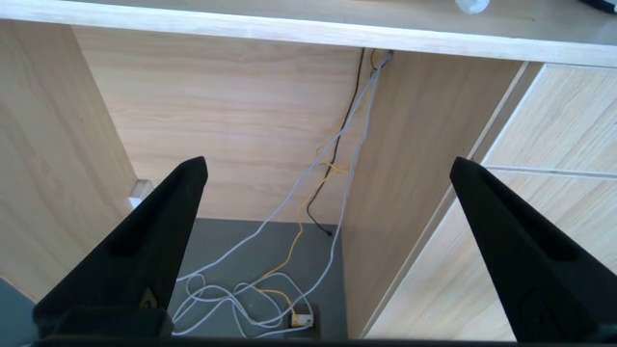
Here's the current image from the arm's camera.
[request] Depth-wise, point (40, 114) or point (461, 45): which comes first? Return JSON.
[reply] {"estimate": "point (461, 45)"}
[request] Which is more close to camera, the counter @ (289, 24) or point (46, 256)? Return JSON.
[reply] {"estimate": "counter @ (289, 24)"}
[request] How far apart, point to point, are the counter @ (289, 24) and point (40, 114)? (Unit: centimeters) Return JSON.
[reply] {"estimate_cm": 68}
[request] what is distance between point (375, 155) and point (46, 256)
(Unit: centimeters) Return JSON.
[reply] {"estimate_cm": 78}
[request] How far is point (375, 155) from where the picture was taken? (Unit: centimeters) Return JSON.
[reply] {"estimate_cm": 75}
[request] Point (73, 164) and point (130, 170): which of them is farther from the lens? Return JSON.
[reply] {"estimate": "point (130, 170)"}
